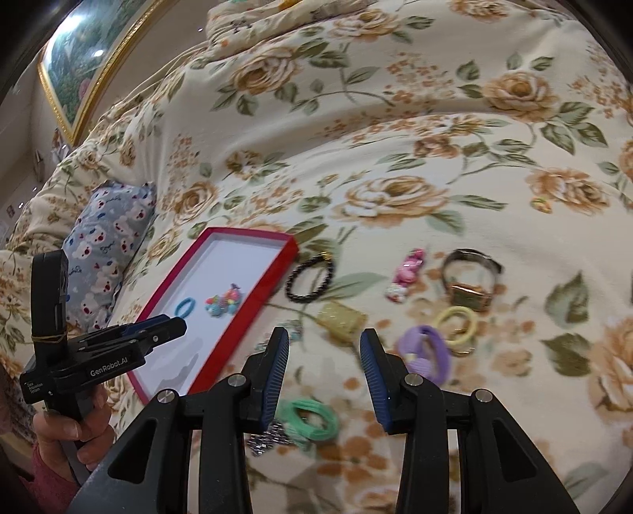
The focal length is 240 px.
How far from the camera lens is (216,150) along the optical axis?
0.54 metres

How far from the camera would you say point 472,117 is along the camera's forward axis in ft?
1.13

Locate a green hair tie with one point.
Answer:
(312, 420)

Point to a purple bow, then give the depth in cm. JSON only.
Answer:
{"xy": [424, 352], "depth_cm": 15.7}

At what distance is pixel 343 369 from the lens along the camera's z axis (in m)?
0.19

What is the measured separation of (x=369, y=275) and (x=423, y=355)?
0.11 meters

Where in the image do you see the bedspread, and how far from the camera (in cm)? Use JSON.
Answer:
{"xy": [395, 118], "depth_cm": 42.5}

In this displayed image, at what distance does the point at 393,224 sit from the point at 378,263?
0.06m

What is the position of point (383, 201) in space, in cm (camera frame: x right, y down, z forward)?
(8.4, -9.4, 31.1)

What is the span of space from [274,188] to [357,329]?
364 mm

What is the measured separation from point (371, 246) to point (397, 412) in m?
0.22

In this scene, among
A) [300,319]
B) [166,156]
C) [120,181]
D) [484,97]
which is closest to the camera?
[300,319]

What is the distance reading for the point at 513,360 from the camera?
0.13 m

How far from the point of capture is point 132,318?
42.4cm

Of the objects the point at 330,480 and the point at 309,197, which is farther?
the point at 309,197

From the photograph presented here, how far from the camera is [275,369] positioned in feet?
0.30

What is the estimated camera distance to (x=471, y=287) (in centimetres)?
17.4

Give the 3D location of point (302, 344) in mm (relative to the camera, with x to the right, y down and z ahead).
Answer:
(-17, 70, 225)

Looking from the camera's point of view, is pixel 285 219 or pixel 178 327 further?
pixel 285 219

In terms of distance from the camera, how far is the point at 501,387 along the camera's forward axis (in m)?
0.12
